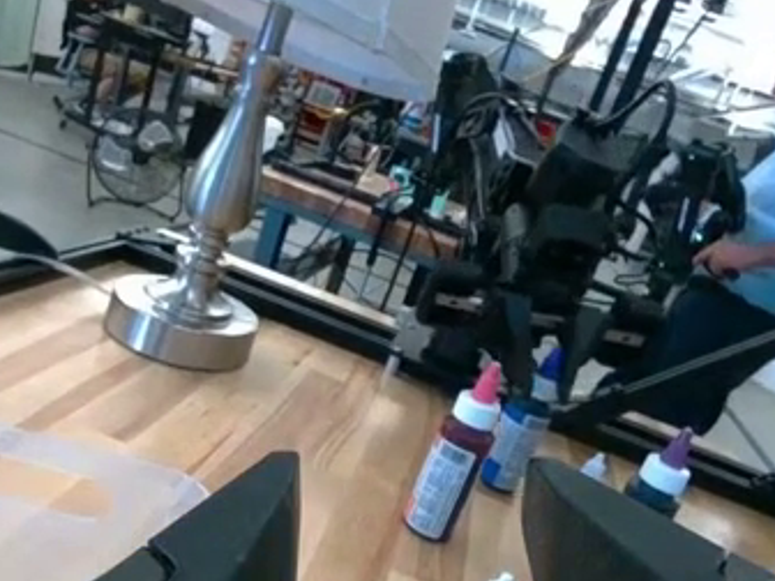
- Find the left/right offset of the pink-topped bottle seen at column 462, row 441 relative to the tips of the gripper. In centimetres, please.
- 5.4 cm right
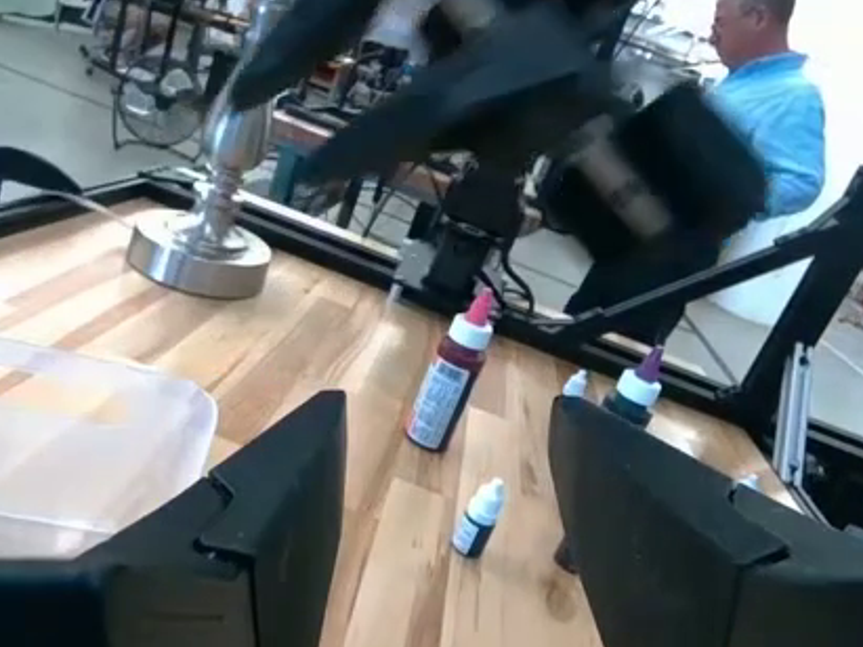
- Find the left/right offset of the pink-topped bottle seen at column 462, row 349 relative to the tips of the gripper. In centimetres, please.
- 3.2 cm right
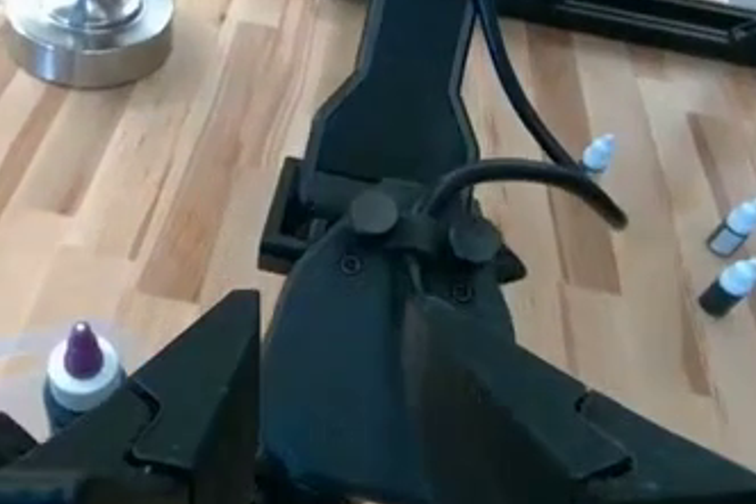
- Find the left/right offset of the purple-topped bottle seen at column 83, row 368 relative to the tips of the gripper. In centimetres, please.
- 8.7 cm left
